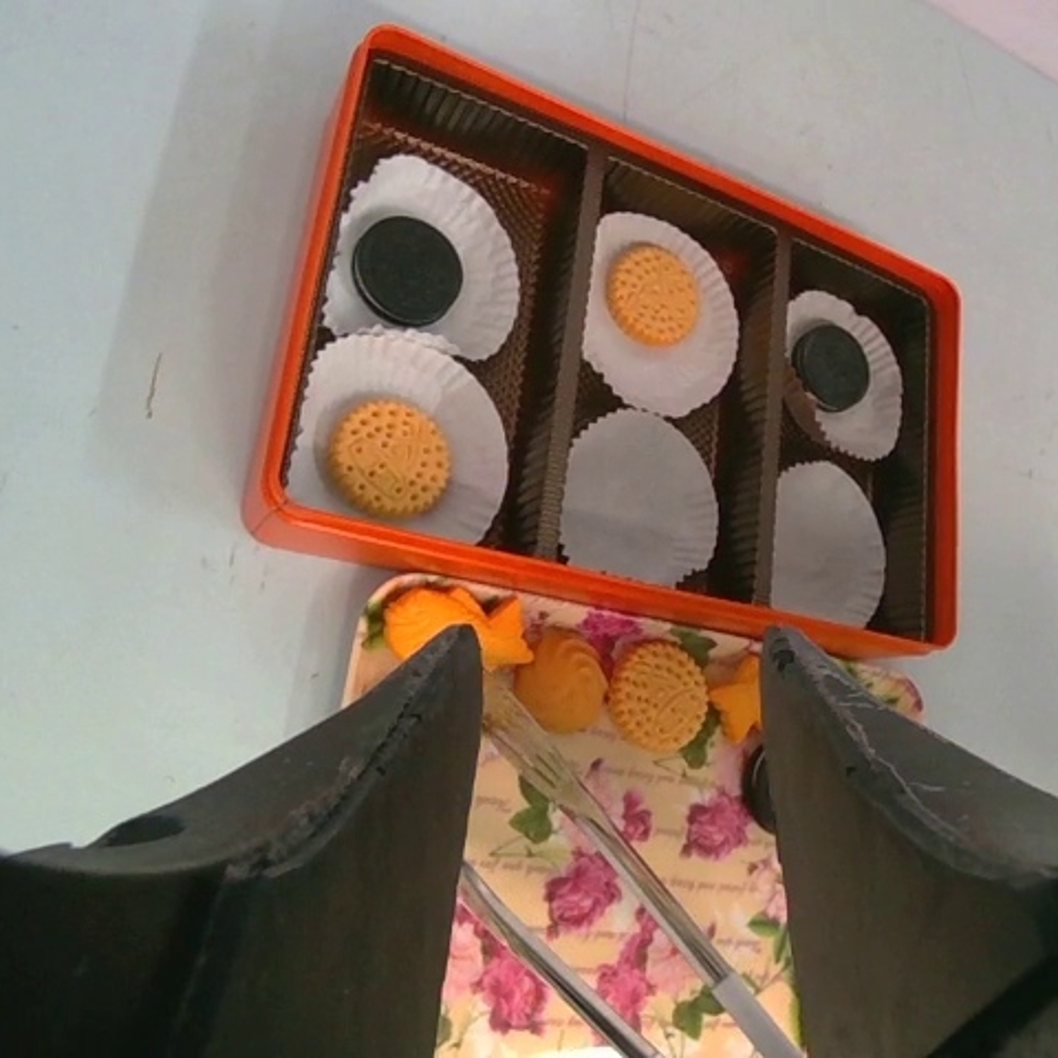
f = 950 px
[request] Sweeping the gripper from the image's right edge toward its left edge, which object does it meet first, the black cookie near x=406, y=263 or the orange cookie near x=653, y=296?
[reply] the orange cookie
[request] If the robot must push one through a tight opening, which is the riskier choice, the orange box near x=413, y=82 or the black cookie near x=406, y=263?
[reply] the orange box
[request] Pulling a string tight with the orange cookie near x=653, y=296 as the anchor and the black cookie near x=406, y=263 as the far end, which way does it stretch in the image, right or left?
[reply] left
